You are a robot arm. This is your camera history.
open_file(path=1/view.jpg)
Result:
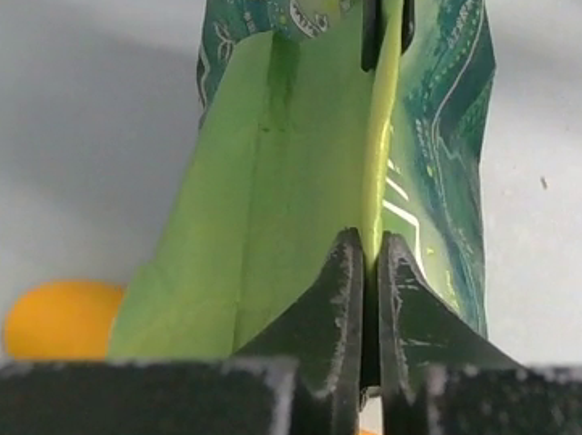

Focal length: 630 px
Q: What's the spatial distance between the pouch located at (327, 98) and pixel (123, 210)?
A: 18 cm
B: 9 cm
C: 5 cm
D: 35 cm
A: A: 18 cm
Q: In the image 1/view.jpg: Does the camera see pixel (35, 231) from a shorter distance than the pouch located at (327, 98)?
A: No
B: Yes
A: A: No
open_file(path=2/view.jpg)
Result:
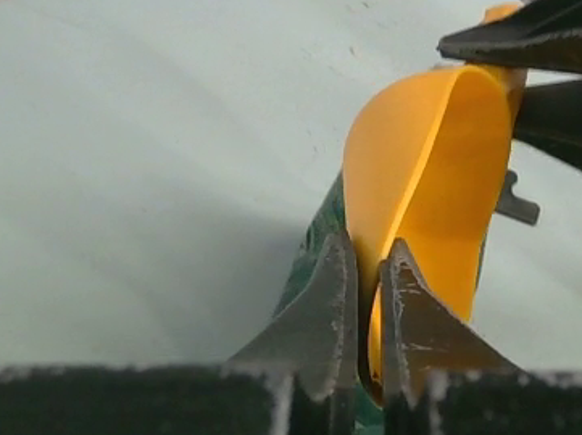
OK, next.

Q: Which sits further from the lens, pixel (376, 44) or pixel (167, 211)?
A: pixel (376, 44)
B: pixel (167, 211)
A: A: pixel (376, 44)
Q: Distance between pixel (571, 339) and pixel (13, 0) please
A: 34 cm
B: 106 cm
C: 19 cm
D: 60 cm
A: D: 60 cm
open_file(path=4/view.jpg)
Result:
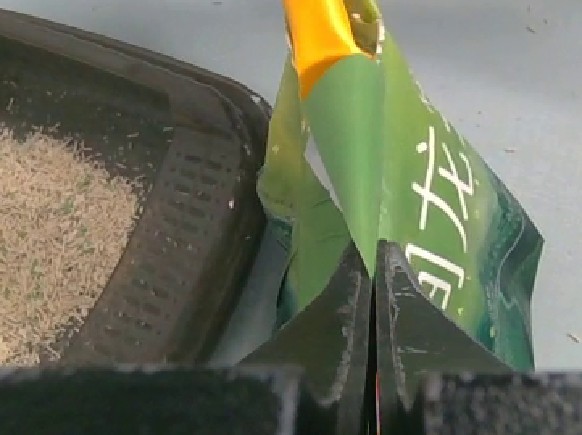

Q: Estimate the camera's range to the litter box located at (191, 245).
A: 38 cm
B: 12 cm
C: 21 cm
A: A: 38 cm
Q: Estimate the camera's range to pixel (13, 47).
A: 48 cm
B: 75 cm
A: A: 48 cm
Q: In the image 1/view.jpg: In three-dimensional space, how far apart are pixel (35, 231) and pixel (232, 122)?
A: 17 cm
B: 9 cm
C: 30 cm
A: A: 17 cm
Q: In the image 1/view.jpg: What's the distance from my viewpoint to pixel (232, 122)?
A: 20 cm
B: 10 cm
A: A: 20 cm
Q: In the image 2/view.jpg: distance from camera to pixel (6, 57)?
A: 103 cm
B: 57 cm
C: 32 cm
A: B: 57 cm
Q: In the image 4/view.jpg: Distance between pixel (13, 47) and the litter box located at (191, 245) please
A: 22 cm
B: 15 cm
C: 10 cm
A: A: 22 cm
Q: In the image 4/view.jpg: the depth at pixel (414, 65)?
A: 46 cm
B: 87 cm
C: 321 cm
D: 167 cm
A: A: 46 cm
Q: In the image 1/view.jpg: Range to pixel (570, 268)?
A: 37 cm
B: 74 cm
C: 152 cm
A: A: 37 cm
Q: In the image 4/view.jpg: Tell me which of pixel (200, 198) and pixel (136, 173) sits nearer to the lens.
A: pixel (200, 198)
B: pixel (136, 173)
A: A: pixel (200, 198)
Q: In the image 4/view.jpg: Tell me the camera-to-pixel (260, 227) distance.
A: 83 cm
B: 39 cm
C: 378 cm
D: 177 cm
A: B: 39 cm
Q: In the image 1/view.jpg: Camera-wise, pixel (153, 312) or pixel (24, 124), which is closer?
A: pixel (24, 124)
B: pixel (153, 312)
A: B: pixel (153, 312)
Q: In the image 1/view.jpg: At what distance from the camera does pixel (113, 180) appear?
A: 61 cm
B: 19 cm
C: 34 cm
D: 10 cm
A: C: 34 cm
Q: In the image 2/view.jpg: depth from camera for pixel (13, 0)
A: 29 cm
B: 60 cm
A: B: 60 cm
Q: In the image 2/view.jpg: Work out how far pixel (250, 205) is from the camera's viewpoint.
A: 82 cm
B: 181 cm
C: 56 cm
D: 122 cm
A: C: 56 cm
